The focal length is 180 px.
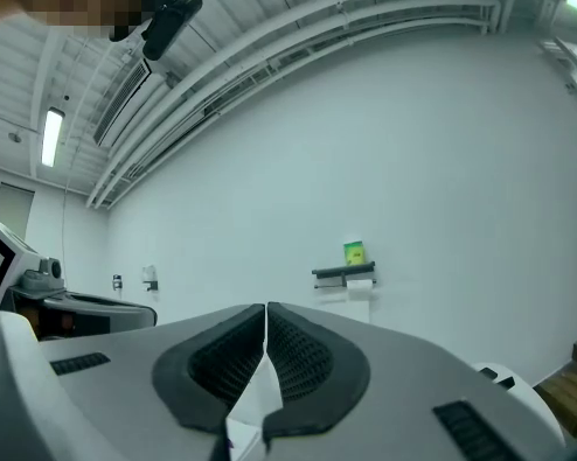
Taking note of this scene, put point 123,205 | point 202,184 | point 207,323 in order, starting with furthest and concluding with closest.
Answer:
point 123,205 → point 202,184 → point 207,323

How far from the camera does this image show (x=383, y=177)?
2.771 ft

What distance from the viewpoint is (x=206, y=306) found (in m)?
1.18

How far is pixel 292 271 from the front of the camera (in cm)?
97.3

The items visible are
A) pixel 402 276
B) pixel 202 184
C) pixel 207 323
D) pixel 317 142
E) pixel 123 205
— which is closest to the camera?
pixel 207 323

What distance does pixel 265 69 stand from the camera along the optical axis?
109.3 centimetres

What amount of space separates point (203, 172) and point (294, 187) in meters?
0.91

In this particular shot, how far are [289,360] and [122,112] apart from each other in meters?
2.18

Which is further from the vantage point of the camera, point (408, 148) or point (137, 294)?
point (137, 294)

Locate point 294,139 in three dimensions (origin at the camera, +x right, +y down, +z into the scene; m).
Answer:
(0.052, -0.603, 1.081)

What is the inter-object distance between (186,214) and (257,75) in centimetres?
138.2

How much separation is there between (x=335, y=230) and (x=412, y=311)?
1.779 feet

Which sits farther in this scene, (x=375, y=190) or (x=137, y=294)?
(x=137, y=294)

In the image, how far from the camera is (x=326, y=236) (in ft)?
3.04

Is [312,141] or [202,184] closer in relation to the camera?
[312,141]

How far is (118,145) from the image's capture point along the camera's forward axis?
4.409ft

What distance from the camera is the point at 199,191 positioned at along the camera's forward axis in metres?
1.38

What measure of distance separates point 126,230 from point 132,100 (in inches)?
72.48

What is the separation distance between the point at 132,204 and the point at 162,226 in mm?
1153

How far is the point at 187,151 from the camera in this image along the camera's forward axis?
158.2 centimetres

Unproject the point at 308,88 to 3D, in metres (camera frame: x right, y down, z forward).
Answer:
(0.181, -1.068, 1.095)

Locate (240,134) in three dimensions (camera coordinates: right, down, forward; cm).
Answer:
(-39.0, -79.1, 129.1)

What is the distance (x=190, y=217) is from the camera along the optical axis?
1375mm
